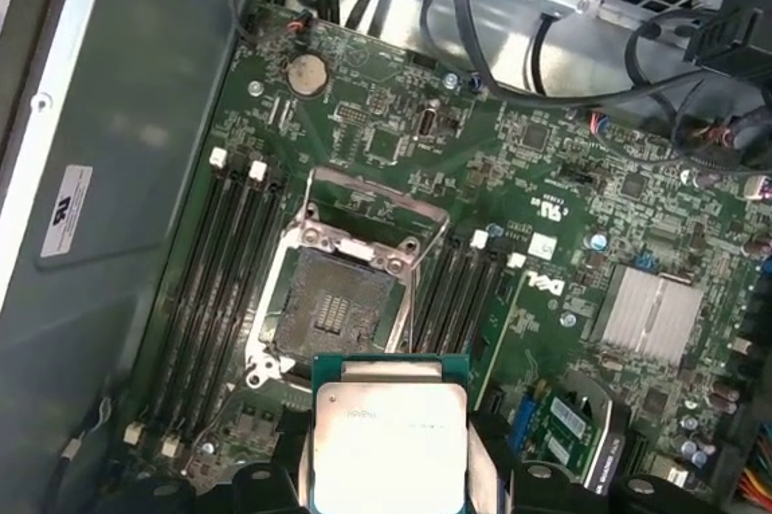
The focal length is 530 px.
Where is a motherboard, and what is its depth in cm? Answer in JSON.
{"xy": [377, 207], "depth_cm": 28.1}
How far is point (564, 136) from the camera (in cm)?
28.0
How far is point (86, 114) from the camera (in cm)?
15.9
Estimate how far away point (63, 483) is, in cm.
23.8
